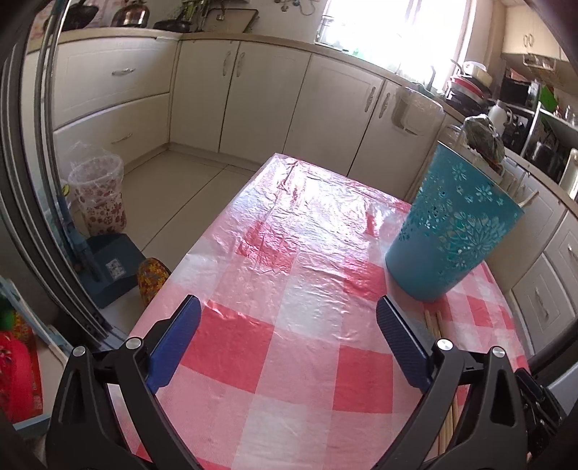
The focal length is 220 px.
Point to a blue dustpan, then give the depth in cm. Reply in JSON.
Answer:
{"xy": [111, 263], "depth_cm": 55.8}

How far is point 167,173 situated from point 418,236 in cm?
121.1

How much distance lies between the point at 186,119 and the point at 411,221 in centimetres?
131.1

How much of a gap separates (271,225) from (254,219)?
0.020 metres

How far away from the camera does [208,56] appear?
2.759ft

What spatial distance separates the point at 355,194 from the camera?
37.2cm

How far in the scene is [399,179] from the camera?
1092 millimetres

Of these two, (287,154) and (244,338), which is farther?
(287,154)

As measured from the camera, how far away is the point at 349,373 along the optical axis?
0.142 m

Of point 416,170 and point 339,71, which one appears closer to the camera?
point 339,71

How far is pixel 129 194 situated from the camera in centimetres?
85.7

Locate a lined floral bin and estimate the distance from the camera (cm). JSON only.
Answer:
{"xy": [99, 195], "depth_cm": 51.3}

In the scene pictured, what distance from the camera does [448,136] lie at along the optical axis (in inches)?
30.64

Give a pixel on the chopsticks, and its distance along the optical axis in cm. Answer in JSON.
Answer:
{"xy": [435, 321], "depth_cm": 20.3}

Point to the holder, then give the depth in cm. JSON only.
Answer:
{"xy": [451, 231], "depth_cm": 16.6}

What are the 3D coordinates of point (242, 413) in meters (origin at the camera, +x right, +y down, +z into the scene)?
(-0.028, 0.110, 0.103)

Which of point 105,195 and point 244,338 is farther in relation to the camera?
point 105,195

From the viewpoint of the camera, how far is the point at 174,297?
0.485 ft

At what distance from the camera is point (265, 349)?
0.143 m

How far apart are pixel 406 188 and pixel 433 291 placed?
1091mm

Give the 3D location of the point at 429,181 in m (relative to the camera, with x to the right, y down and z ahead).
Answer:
(0.146, -0.055, 0.191)
